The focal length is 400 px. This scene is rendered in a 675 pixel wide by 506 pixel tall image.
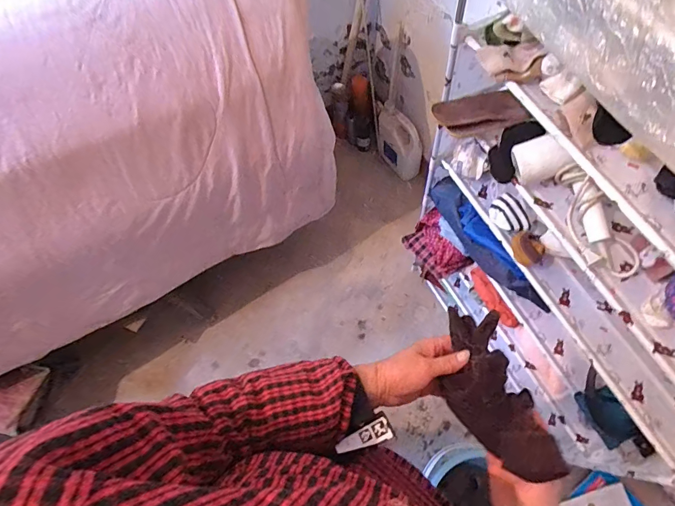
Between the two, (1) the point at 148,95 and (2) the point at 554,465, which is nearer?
(2) the point at 554,465

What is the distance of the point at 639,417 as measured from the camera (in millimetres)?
658

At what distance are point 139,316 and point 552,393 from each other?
3.904 ft

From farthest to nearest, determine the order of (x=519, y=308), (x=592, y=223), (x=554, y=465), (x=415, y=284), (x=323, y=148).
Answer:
(x=415, y=284)
(x=323, y=148)
(x=519, y=308)
(x=592, y=223)
(x=554, y=465)

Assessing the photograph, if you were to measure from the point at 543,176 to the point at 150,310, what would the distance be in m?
1.156

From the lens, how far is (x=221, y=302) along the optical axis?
145.6 cm

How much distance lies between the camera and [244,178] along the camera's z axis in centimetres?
103.6

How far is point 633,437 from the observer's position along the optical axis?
2.519ft

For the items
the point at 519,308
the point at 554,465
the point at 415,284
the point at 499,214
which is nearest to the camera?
the point at 554,465

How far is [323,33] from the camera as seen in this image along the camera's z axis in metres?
1.517

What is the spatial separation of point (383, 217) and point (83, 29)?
47.41 inches

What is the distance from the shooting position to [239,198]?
1.080 metres

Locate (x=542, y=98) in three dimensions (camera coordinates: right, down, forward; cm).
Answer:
(31.0, -23.3, 57.1)

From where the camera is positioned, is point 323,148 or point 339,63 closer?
point 323,148

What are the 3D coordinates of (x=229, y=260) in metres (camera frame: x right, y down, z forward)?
(-0.337, 0.025, 1.311)

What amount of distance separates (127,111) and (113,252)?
1.094 ft

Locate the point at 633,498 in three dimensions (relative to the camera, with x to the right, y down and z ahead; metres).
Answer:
(0.907, 0.753, 1.127)

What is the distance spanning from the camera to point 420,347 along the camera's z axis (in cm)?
47.9

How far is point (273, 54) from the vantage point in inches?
35.28

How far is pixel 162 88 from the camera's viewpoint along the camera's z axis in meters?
0.846

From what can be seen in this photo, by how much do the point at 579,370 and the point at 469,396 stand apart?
58.5cm

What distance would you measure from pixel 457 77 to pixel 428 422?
3.545 ft

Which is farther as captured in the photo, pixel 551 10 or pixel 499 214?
pixel 499 214
